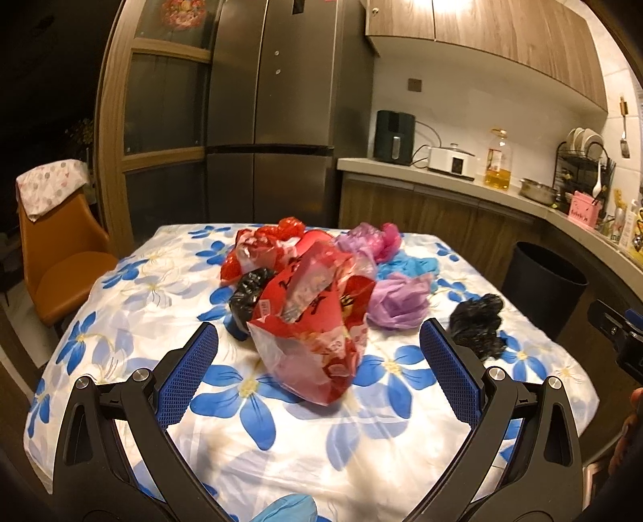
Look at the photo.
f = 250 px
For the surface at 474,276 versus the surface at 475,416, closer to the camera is the surface at 475,416.
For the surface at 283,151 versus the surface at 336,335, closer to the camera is the surface at 336,335.
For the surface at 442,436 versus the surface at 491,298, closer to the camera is the surface at 442,436.
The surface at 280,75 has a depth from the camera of 83 cm.
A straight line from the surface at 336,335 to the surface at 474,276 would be 44 cm long.
